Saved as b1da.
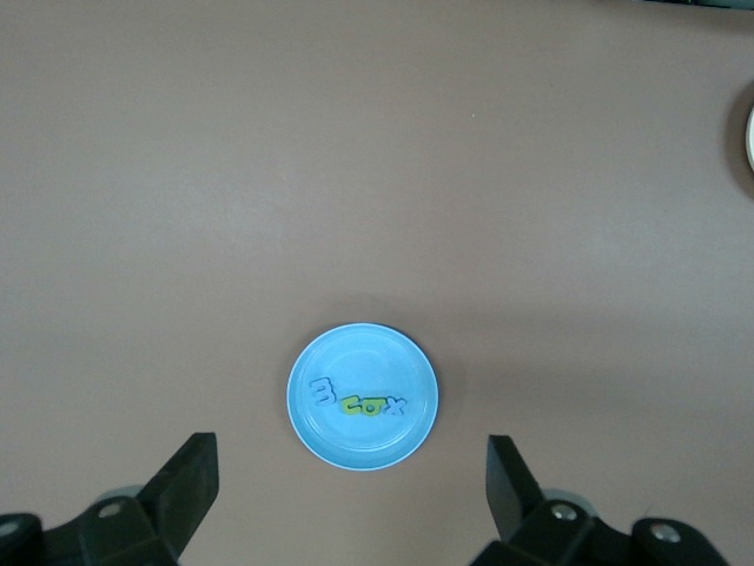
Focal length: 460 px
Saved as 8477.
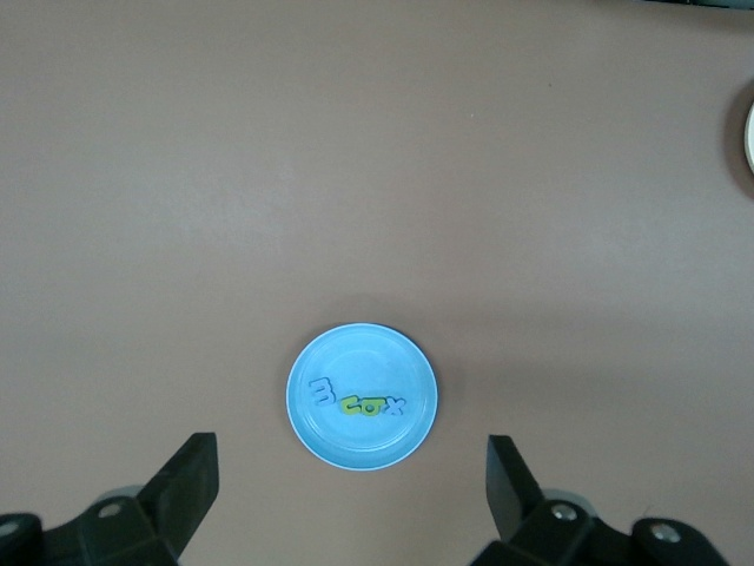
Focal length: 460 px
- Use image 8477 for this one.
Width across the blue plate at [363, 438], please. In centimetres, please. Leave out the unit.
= 20.0
